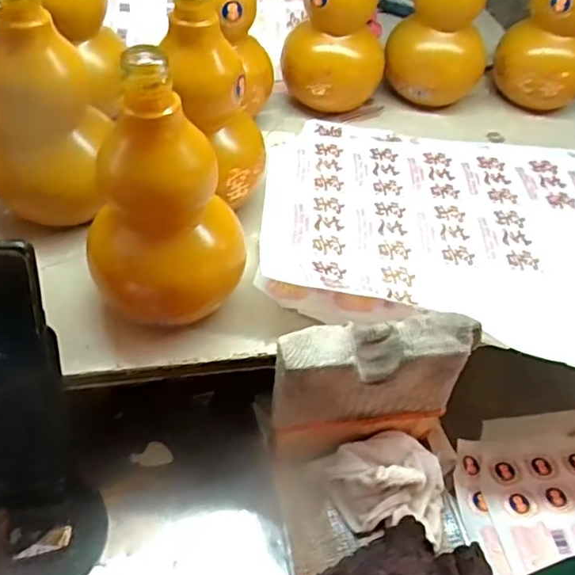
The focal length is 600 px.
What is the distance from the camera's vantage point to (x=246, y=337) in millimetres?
414

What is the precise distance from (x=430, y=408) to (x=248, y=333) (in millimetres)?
144

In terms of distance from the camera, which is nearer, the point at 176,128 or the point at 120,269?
the point at 176,128

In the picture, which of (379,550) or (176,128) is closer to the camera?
(176,128)

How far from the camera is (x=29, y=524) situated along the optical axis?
0.43m

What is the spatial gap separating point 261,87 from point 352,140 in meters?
0.10

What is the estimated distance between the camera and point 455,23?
581 millimetres

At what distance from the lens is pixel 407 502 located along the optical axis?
1.399 ft

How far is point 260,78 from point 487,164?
22.9 centimetres

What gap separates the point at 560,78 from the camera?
1.976ft

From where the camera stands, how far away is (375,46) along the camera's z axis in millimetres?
582

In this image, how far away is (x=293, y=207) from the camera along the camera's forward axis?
1.672 ft

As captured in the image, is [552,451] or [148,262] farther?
[552,451]

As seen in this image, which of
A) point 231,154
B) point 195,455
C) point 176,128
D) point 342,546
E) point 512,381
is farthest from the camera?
point 512,381

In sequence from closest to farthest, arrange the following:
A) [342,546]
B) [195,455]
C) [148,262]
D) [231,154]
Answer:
[148,262] → [342,546] → [231,154] → [195,455]

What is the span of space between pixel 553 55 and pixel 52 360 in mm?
535

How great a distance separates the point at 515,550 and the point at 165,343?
308 millimetres

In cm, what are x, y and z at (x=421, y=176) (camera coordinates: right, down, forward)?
(12.4, -10.2, 55.3)

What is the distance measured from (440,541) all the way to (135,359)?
0.24 metres

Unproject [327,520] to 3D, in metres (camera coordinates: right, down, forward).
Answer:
(0.028, 0.165, 0.426)

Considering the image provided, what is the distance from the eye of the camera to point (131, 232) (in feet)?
1.22

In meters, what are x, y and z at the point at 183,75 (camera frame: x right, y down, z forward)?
(-0.072, -0.146, 0.417)

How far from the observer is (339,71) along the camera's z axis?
577 millimetres
